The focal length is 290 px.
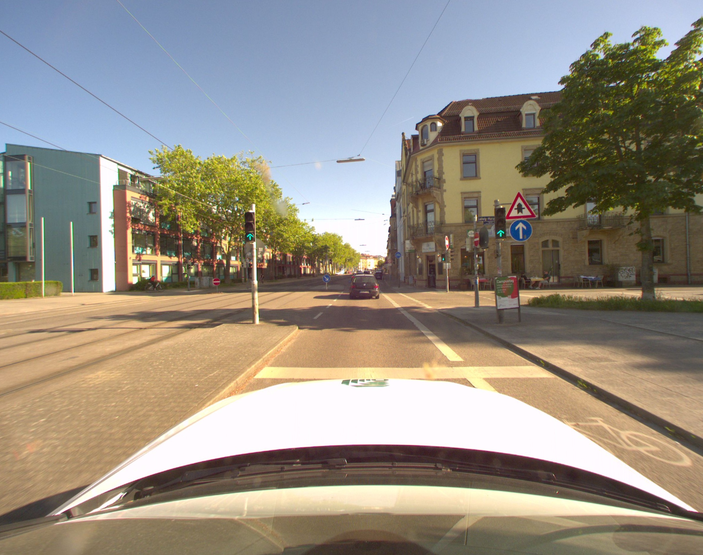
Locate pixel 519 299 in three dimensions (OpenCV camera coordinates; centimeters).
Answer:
(874, 112, 1462)

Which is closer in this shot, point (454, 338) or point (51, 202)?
point (454, 338)

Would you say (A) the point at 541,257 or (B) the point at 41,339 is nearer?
(B) the point at 41,339

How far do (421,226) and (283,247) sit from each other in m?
40.3

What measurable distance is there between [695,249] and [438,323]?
978 inches

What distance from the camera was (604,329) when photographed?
249 inches

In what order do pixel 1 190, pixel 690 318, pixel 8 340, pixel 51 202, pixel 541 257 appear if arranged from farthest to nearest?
pixel 1 190, pixel 51 202, pixel 541 257, pixel 8 340, pixel 690 318

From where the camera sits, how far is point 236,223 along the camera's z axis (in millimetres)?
37654

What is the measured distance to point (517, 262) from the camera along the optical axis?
25.5m

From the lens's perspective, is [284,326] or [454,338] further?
[284,326]

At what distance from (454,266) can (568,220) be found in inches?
354

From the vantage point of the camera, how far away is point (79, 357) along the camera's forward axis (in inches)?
221

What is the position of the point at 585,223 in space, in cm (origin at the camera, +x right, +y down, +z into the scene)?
(1751, -401, 2076)

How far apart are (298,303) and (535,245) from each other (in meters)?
18.5

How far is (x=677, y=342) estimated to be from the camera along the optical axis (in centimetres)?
509

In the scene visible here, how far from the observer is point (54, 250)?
2915 centimetres

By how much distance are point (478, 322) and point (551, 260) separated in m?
18.0

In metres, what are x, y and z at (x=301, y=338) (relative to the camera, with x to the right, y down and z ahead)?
(-1.13, 1.39, 6.77)

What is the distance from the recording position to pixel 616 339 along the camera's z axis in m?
5.51

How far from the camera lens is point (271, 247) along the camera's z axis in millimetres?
67167

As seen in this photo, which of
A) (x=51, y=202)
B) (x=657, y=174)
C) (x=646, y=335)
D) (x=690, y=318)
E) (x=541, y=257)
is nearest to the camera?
(x=646, y=335)

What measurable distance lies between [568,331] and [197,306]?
571 inches

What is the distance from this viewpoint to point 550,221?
2117 cm
